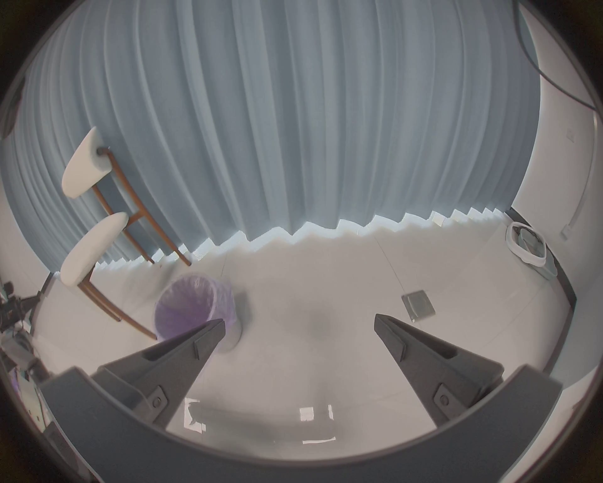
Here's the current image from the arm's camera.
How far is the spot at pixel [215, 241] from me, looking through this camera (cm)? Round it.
79 centimetres
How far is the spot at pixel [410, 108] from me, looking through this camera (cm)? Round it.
40 centimetres
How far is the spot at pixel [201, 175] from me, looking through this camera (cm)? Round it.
60 centimetres
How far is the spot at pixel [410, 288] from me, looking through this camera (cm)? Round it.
55 centimetres
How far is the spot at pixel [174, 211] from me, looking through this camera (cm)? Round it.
66 centimetres
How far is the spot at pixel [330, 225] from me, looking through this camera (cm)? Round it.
81 centimetres
